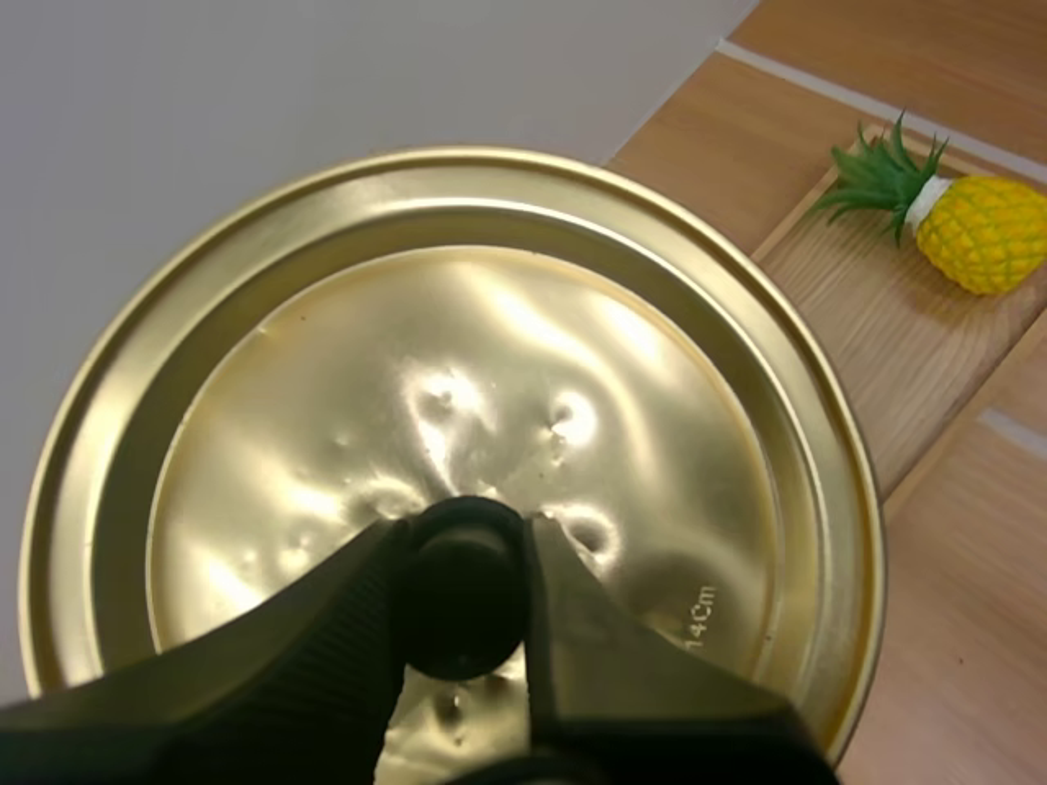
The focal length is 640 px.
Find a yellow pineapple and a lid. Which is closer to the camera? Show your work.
Yellow pineapple: at (979, 228), depth ≈ 33.5 cm
Lid: at (419, 327), depth ≈ 13.7 cm
Depths: 13.7 < 33.5
Closer: lid
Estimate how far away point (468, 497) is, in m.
0.125
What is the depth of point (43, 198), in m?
0.232
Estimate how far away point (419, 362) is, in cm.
13.6
